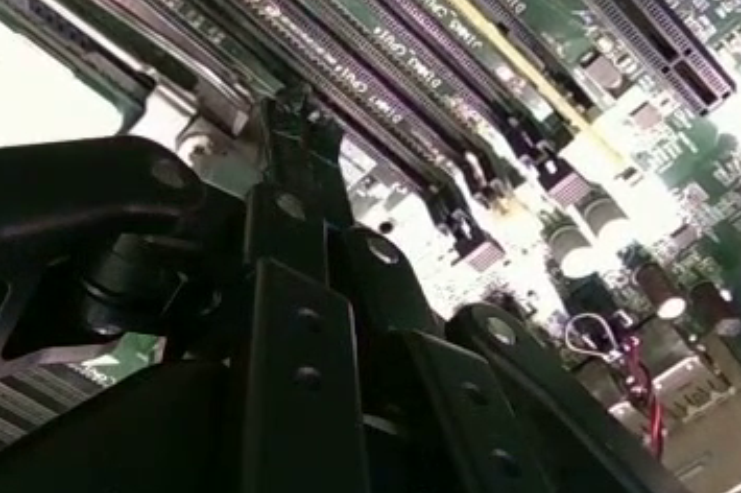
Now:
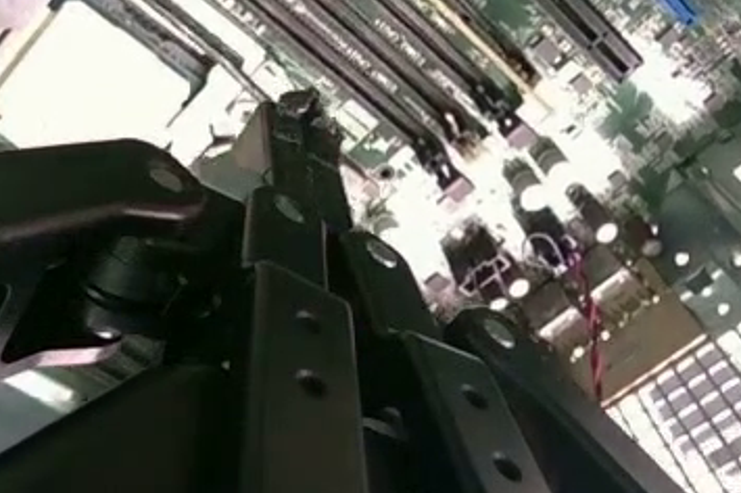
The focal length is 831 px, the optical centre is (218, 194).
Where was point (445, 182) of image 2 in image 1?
[465, 246]
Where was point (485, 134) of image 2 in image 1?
[518, 181]
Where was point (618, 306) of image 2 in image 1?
[683, 398]
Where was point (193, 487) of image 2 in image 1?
on the gripper
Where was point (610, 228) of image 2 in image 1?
[677, 303]
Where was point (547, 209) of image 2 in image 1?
[595, 275]
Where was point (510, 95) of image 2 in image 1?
[553, 130]
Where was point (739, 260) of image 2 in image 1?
out of view
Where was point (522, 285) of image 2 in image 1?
hidden
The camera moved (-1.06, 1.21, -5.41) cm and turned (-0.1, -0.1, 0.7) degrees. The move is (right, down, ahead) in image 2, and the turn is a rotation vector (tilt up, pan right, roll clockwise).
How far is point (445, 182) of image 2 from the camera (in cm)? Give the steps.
Match in image 1: (465, 246)
Lens distortion: small
Without the rotation = (465, 246) rotated by (0.1, 0.1, -0.7) degrees = (467, 242)
Parallax in y = 242 − 182 = 60 px
Pixels from centre = 242 − 194 = 48 px
Depth = (focal length × move down − pixels from centre × move ahead) / parallax = (831 × 1.21 − 48 × (-5.41)) / 60 = (1005.51 − (-259.68)) / 60 = 1265.19 / 60 = 21.1 cm
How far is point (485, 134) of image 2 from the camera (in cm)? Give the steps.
Match in image 1: (518, 181)
Lens distortion: small
Without the rotation = (518, 181) rotated by (0.1, 0.1, -0.7) degrees = (519, 176)
Parallax in y = 176 − 134 = 42 px
Pixels from centre = 176 − 194 = -18 px
Depth = (focal length × move down − pixels from centre × move ahead) / parallax = (831 × 1.21 − (-18) × (-5.41)) / 42 = (1005.51 − 97.38) / 42 = 908.13 / 42 = 21.6 cm
